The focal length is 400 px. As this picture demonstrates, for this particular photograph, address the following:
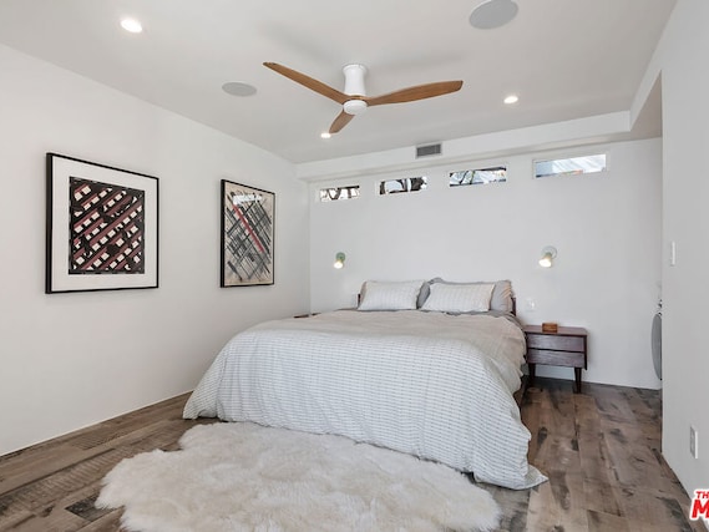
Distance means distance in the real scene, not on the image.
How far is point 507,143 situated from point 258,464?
3.54m

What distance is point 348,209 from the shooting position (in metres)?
5.12

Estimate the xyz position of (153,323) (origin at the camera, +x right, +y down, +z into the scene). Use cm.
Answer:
(-167, 48, 334)

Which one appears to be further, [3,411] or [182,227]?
[182,227]

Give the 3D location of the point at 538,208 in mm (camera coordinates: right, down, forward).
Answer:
(1875, -583, 4105)

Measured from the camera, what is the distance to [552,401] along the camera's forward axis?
331 cm

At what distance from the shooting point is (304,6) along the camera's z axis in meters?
2.11

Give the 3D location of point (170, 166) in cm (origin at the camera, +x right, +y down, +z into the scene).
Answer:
(-161, -87, 349)

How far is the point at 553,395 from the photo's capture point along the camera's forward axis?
11.4 ft

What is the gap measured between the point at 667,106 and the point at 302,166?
375cm

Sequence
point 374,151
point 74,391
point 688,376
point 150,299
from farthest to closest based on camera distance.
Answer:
1. point 374,151
2. point 150,299
3. point 74,391
4. point 688,376

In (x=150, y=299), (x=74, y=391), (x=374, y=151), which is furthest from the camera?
(x=374, y=151)

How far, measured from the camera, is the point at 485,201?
4347 mm

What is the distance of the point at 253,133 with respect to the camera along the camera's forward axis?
13.3ft

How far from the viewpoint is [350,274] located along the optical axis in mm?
5105

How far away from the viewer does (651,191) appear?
12.1 feet

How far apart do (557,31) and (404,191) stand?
2.58 meters

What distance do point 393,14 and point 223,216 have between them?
2494mm

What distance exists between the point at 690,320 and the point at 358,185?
3815mm

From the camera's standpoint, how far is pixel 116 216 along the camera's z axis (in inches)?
118

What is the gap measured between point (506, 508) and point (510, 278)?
2749 mm

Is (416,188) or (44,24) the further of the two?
(416,188)

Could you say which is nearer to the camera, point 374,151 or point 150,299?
point 150,299
